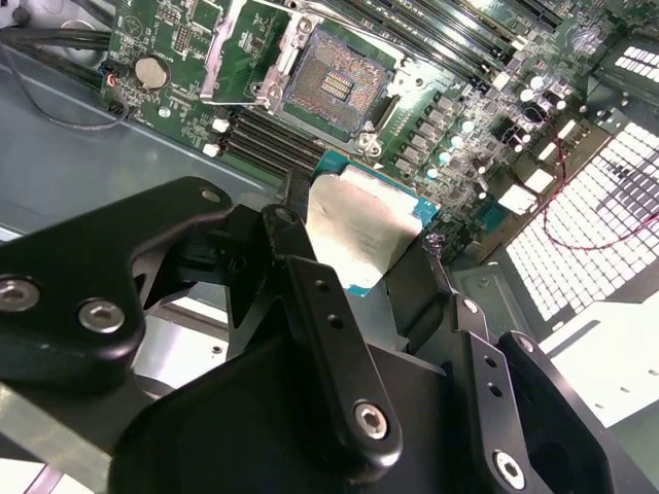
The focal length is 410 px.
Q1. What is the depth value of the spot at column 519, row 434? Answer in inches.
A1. ~3.0 in

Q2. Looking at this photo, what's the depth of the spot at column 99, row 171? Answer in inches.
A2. ~9.4 in

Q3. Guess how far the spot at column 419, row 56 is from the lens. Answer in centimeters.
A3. ~26.1 cm

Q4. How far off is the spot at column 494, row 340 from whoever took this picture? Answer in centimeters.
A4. ~11.6 cm

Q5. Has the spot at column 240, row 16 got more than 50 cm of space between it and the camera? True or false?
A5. false

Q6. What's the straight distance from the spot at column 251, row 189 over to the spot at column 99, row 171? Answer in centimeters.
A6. ~10.2 cm

